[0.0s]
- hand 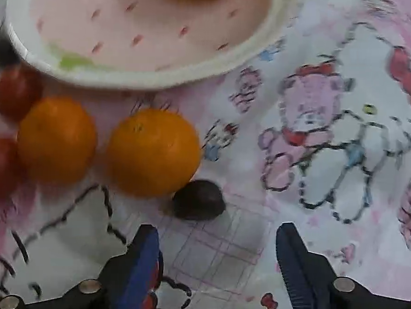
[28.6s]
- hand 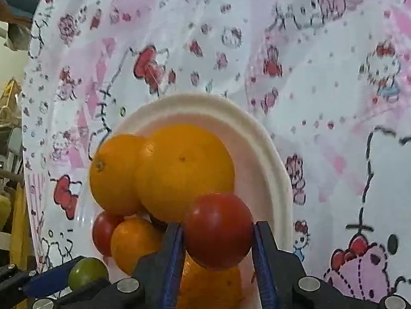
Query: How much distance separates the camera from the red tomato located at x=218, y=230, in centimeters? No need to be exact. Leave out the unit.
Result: 11
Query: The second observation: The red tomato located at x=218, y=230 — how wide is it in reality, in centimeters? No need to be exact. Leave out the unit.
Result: 3
